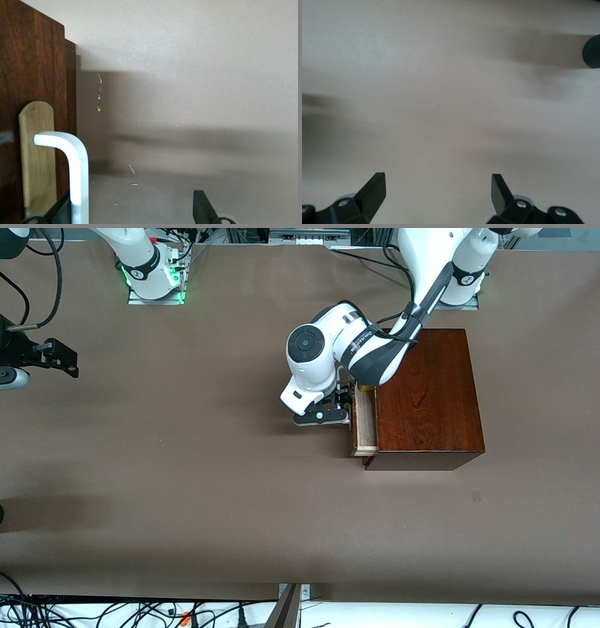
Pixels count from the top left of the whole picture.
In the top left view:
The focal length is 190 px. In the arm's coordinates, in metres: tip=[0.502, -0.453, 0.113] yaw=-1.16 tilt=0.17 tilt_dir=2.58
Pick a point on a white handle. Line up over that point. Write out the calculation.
White handle: pixel (78, 168)
Where the gripper would land: (154, 147)
Error right in the picture ~ -0.032 m
Error up in the picture ~ 0.038 m, ignoring height (the point only appears below the landing spot because of the viewpoint)
Picture right, in the arm's axes = (cos(yaw), sin(yaw)) = (cos(-1.16), sin(-1.16)) = (0.399, -0.917)
Picture up, in the arm's axes = (-sin(yaw), cos(yaw)) = (0.917, 0.399)
Move = error right * picture right + error up * picture up = -0.032 * (0.399, -0.917) + 0.038 * (0.917, 0.399) = (0.022, 0.045) m
Target = tip + move = (0.502, -0.453) + (0.022, 0.045) = (0.524, -0.408) m
Length of the move = sqrt(0.022**2 + 0.045**2) = 0.050 m
Already lined up (within 0.02 m)? 0.050 >= 0.02, so no
